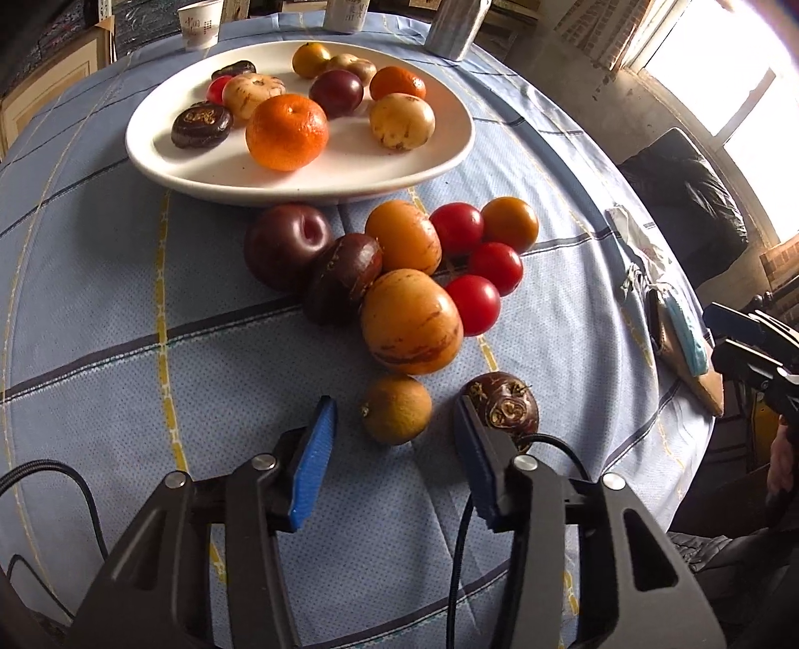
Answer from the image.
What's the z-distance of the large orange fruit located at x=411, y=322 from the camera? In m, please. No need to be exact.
0.11 meters
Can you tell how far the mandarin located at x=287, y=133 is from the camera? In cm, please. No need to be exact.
13 centimeters
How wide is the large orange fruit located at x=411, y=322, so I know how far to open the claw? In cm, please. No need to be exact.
4 centimeters
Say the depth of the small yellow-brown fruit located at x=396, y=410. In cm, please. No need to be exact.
11 centimeters
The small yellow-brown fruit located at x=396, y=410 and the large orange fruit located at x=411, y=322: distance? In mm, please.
33 millimeters
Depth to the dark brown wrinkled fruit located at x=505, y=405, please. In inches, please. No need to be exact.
5 inches
